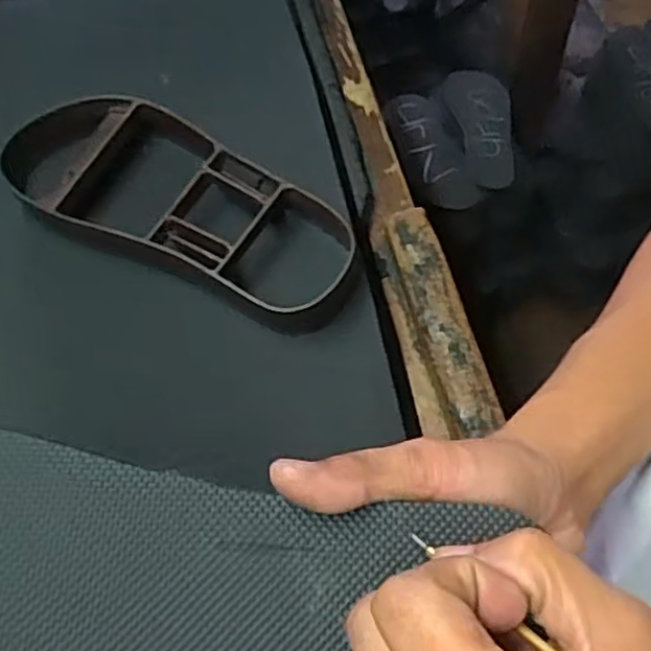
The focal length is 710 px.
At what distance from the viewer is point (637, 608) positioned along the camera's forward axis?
197mm

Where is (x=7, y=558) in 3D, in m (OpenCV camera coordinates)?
(-0.106, 0.078, 0.236)

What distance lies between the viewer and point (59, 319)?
52.8 centimetres

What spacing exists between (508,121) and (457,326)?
2.559ft

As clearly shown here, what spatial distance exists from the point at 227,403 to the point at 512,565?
349 millimetres

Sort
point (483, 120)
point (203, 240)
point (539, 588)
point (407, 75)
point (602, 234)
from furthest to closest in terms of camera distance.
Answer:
1. point (407, 75)
2. point (602, 234)
3. point (483, 120)
4. point (203, 240)
5. point (539, 588)

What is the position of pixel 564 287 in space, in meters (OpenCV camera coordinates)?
(0.468, -0.073, 1.383)

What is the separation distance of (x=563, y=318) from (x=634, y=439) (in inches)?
43.98

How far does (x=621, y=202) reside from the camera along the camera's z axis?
130.6 centimetres

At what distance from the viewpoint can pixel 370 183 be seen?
641 mm

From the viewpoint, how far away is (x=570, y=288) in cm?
138.2

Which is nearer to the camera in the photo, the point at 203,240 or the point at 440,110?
the point at 203,240

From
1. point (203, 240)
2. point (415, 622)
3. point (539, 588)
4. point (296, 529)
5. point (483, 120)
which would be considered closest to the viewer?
point (415, 622)

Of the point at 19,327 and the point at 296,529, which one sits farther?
the point at 19,327

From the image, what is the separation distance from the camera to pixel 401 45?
5.928 ft

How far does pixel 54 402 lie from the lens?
1.713 ft

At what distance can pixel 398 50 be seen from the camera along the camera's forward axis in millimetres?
1797

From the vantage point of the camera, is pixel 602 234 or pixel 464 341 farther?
pixel 602 234

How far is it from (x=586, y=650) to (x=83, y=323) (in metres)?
0.428

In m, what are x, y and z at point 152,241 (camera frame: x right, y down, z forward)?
(-0.123, -0.059, 0.508)

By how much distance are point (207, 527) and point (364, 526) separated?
0.054 metres

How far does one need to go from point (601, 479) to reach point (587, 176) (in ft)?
3.712

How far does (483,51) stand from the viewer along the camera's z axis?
1.934 m
